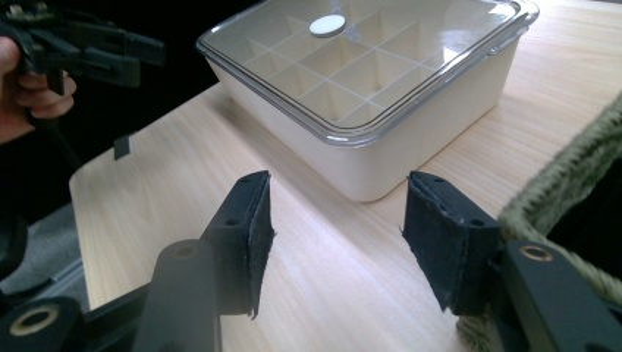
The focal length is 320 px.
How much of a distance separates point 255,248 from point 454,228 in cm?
4.8

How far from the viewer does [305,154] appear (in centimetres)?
28.4

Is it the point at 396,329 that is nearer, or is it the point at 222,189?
the point at 396,329

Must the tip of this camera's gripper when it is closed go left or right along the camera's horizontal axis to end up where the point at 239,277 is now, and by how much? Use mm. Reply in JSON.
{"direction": "left", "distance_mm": 25}

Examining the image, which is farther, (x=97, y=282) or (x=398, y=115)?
(x=97, y=282)

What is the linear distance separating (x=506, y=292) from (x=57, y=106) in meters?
0.400

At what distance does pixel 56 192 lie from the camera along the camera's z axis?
1155 millimetres

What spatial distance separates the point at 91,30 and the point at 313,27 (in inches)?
8.26

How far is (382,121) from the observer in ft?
0.661

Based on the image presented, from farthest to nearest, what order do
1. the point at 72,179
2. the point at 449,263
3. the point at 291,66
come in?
the point at 72,179, the point at 291,66, the point at 449,263

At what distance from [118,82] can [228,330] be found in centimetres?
21.7

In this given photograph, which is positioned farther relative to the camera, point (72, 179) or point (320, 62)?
point (72, 179)

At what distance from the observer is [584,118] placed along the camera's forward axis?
0.262 m

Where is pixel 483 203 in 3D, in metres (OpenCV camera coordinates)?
(0.128, 0.021, 0.234)

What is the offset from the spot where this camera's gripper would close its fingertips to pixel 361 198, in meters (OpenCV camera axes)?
(0.032, 0.013, 0.142)

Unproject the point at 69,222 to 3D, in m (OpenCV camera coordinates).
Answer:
(-1.015, 0.200, 1.333)

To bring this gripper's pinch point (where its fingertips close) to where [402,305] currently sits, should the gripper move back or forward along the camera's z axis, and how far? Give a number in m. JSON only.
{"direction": "forward", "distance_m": 0.091}

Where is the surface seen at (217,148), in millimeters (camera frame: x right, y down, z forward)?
(-104, -29, 360)

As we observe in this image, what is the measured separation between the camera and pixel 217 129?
0.384 meters

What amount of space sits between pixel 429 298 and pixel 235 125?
0.279 m

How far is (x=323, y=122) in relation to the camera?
21.3cm

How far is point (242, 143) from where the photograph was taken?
0.354 m

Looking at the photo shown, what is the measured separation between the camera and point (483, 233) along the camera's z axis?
0.232 ft

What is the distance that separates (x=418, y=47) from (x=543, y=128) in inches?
6.06

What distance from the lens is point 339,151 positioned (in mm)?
212

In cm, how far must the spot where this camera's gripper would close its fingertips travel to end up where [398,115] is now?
11.1

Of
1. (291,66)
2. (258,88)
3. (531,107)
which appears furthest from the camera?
(291,66)
